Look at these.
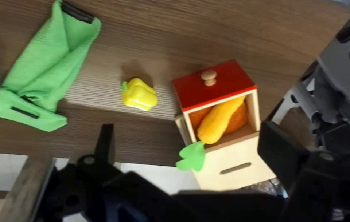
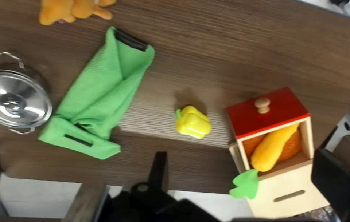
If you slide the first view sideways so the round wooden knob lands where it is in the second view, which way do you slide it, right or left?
right

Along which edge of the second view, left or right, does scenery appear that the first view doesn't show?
left

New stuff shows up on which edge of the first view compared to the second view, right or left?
right

